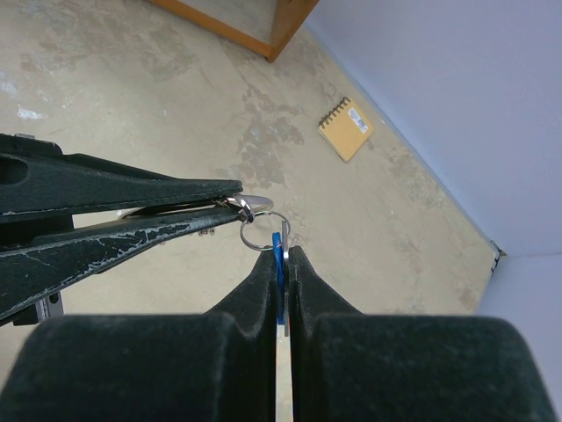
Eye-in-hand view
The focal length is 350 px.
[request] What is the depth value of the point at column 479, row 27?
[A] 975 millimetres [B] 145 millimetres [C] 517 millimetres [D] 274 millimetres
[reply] [C]
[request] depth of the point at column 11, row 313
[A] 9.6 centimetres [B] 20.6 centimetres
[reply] [A]
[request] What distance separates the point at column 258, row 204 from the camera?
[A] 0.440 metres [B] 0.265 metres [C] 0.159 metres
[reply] [C]
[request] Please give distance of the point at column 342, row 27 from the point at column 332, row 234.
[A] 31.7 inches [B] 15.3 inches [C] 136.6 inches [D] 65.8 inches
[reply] [B]
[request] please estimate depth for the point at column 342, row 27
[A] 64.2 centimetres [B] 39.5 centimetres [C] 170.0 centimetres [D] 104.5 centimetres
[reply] [A]
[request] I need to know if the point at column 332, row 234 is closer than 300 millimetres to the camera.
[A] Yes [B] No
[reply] [B]
